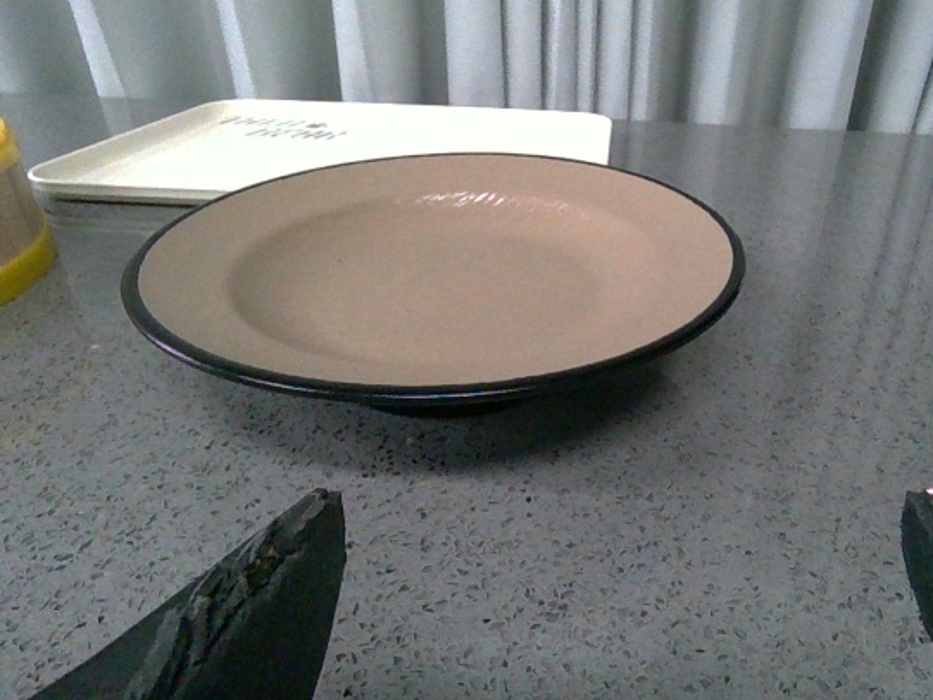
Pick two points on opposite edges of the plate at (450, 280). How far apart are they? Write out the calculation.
Physical span ≈ 20.2 cm
Edge pixels: (125, 304), (744, 259)
Span in pixels = √((744 - 125)² + (304 - 259)²) = 621 px
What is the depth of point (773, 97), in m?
0.685
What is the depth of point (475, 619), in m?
0.169
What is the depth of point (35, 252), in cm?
32.8
